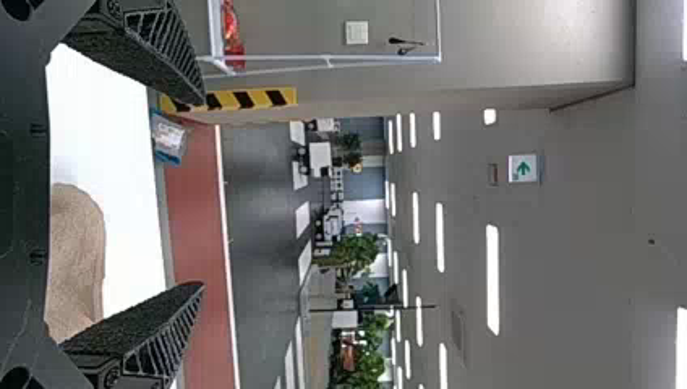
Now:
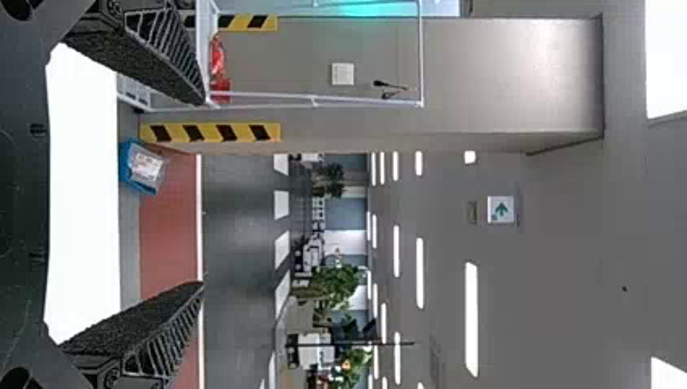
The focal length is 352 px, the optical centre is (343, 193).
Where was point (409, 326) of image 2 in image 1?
[429, 290]
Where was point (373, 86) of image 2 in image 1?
[388, 44]
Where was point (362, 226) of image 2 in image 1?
[380, 195]
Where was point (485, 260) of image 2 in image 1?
[506, 221]
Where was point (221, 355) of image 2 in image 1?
[250, 318]
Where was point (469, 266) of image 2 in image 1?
[489, 228]
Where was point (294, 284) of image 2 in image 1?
[315, 253]
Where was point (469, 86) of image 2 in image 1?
[488, 39]
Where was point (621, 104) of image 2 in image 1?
[655, 48]
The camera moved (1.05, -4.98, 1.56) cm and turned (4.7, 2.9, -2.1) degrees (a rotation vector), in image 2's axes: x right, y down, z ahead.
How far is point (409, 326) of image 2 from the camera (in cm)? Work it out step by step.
Same point in image 1: (429, 290)
Lens distortion: small
Without the rotation = (429, 290) rotated by (-4.7, -2.9, 2.1) degrees = (408, 323)
Disparity in y = 323 − 326 = -3 px, too small to triangulate
Estimated depth ≈ 726.4 cm
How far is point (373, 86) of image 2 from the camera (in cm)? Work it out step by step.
Same point in image 1: (388, 44)
Lens distortion: small
Without the rotation = (388, 44) rotated by (-4.7, -2.9, 2.1) degrees = (374, 79)
Disparity in y = 79 − 86 = -7 px, too small to triangulate
Estimated depth ≈ 201.0 cm
